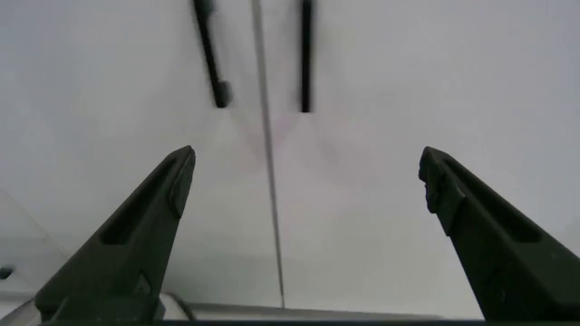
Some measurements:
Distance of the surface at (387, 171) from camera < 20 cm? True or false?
false
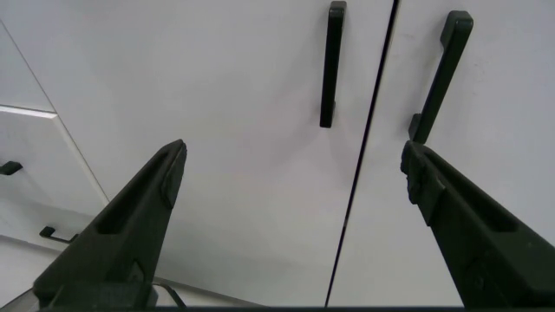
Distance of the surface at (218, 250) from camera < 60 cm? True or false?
true
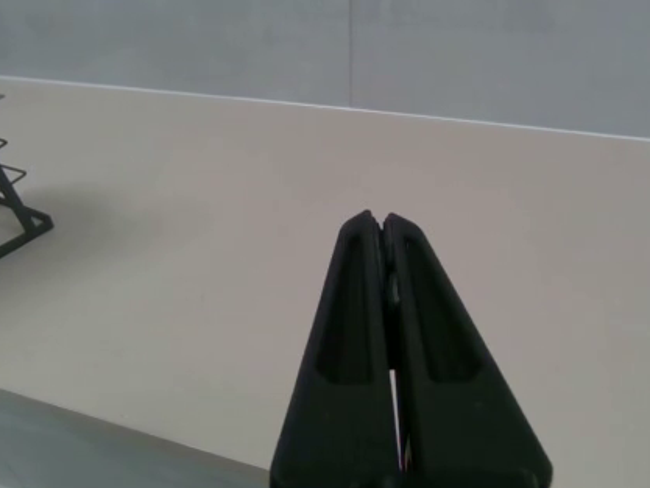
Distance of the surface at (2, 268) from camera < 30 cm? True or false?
false
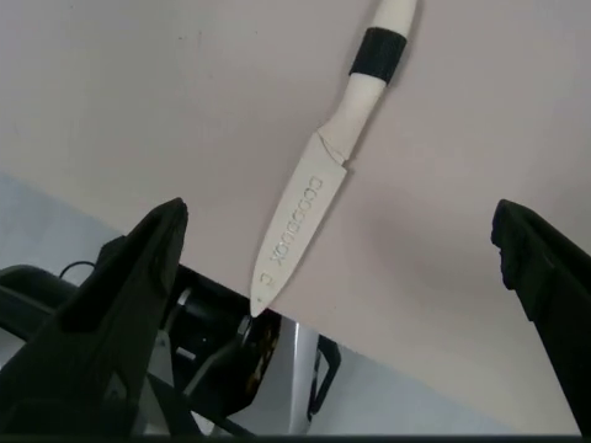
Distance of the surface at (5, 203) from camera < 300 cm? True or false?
true
